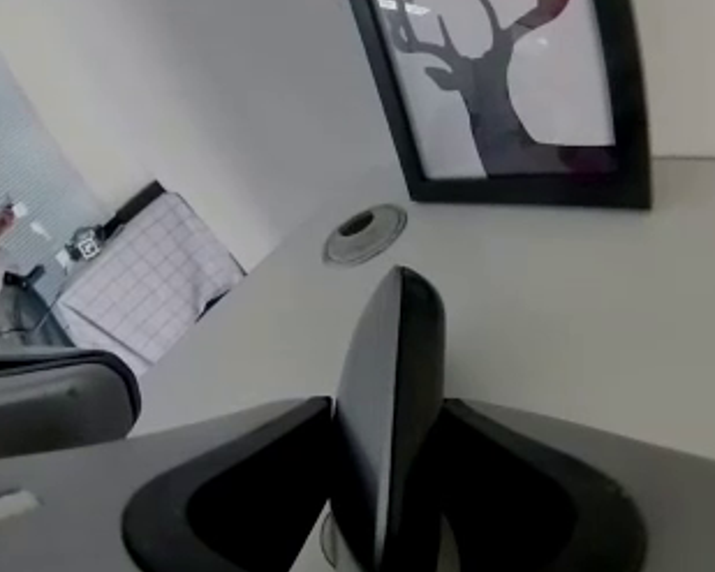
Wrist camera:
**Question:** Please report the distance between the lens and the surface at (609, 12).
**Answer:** The depth is 9.3 cm.

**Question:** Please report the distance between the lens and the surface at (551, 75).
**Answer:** The depth is 12.8 cm.

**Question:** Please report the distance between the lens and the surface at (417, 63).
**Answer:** The depth is 17.6 cm.

